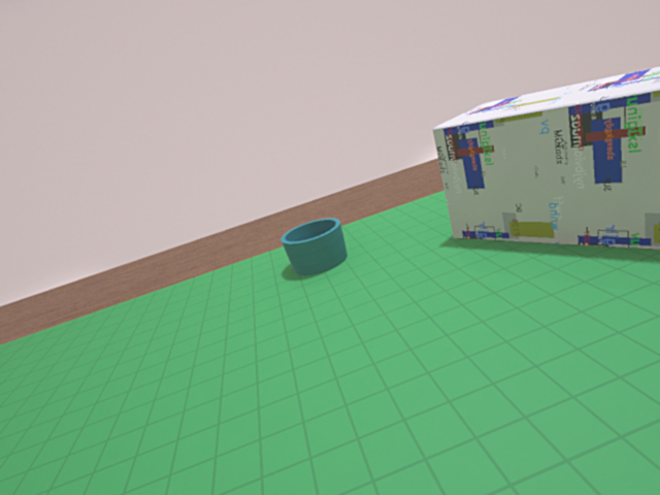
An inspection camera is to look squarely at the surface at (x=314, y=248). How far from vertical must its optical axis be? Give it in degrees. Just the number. 88
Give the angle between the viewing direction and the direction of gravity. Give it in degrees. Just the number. 70
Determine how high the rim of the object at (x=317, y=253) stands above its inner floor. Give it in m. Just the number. 0.023
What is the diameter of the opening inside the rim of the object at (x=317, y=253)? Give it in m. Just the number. 0.038
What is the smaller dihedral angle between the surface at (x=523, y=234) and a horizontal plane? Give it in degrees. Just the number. 90
